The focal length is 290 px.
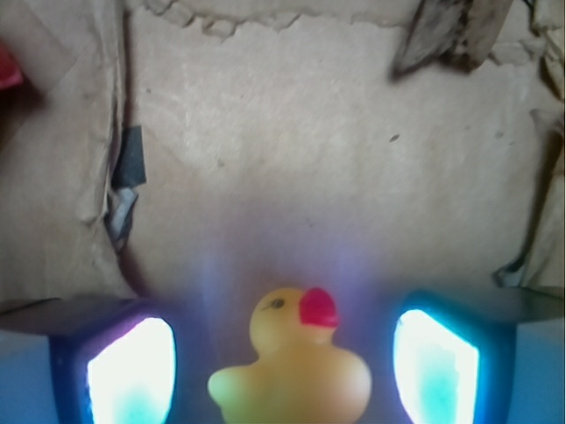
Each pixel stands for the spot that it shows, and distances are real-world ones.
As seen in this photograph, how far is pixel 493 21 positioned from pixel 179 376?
11.3cm

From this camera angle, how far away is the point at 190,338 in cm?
7.3

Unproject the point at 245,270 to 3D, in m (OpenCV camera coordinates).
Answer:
(-0.006, 0.013, 0.072)

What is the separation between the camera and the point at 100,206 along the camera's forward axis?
0.07m

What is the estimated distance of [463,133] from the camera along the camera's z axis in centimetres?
6.8

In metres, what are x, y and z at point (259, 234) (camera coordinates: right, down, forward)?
(-0.002, 0.004, 0.071)

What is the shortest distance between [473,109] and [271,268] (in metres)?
0.06

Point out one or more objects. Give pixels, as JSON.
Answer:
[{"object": "yellow duck", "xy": [292, 364]}]

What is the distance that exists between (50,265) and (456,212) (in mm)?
102

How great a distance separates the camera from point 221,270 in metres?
0.07

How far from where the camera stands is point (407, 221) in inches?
2.76

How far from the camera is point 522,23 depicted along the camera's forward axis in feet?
0.21

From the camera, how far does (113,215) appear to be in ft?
0.23

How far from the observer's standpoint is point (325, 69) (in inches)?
2.64

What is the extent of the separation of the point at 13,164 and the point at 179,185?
0.141 feet
